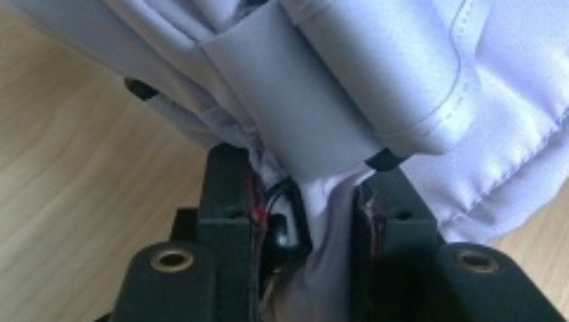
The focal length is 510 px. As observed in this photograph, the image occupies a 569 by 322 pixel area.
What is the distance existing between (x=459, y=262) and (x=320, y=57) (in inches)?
1.39

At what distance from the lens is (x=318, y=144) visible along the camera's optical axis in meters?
0.08

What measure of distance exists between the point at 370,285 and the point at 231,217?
24 millimetres

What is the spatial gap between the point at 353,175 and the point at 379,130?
0.045 feet

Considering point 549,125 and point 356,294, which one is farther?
point 549,125

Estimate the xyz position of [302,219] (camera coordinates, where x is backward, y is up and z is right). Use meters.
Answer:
(-0.090, -0.010, 0.003)

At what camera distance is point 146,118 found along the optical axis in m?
0.19

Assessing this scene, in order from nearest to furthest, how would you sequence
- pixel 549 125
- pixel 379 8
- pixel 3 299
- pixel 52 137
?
pixel 379 8 → pixel 549 125 → pixel 3 299 → pixel 52 137

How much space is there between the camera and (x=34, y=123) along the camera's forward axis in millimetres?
178

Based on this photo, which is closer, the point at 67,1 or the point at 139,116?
the point at 67,1

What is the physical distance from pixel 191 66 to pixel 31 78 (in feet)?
0.42

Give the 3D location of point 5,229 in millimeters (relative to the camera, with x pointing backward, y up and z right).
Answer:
(-164, -23, -93)

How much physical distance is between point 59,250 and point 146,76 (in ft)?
0.33

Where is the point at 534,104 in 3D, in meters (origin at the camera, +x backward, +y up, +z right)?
(-0.119, 0.013, 0.056)

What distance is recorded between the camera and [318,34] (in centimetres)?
7.3

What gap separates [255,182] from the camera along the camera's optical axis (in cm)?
8.9

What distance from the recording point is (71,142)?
0.591 feet

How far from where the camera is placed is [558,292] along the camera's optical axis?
0.22 meters

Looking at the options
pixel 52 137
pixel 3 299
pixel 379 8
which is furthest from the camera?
pixel 52 137

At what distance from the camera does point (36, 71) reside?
18.5cm

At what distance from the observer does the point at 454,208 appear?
0.371 feet

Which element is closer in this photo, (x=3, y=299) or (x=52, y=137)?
(x=3, y=299)

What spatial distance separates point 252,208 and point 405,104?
0.03 meters
